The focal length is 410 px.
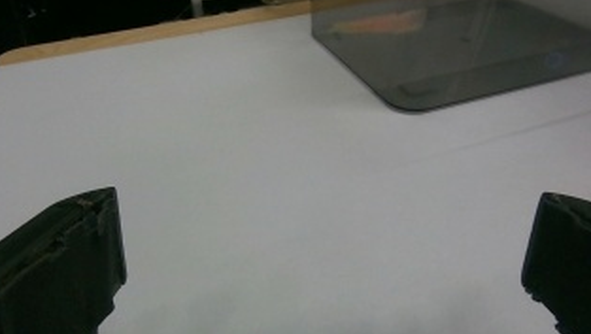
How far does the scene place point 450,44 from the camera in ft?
0.82

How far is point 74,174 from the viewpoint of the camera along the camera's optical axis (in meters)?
0.24

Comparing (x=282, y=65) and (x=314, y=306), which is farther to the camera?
(x=282, y=65)

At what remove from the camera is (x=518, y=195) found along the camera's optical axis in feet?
0.70

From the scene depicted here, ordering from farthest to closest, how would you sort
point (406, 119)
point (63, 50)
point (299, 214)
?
point (63, 50) > point (406, 119) > point (299, 214)

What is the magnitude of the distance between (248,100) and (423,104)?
0.12m

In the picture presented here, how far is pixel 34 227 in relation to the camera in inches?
2.74

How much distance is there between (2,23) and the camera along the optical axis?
1.13 meters

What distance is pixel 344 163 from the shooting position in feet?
0.78

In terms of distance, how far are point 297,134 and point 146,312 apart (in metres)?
0.14

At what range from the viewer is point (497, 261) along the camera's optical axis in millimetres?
182

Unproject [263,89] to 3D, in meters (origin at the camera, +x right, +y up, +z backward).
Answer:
(-0.024, 0.057, -0.306)

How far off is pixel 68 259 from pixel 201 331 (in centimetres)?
10.3

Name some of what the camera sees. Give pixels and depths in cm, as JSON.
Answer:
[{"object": "bin", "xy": [489, 40], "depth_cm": 25.9}]

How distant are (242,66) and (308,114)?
8.9 centimetres

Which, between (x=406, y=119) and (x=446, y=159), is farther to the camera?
(x=406, y=119)

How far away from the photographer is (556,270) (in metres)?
0.08

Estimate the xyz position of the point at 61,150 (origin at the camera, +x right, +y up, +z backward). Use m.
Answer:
(-0.147, 0.011, -0.254)
